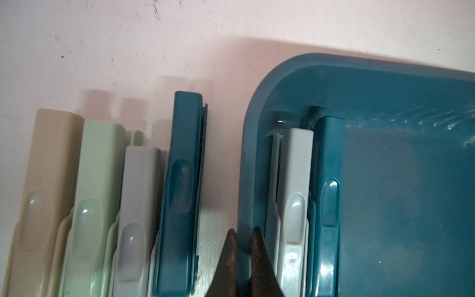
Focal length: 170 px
### what's the side-to-side gap from the fingers to the grey pruning plier @ column 295, row 195
1.8 inches right

### Tell me the along-axis distance from the gripper's tips to the grey pruning plier @ column 295, row 195.
approximately 1.5 inches

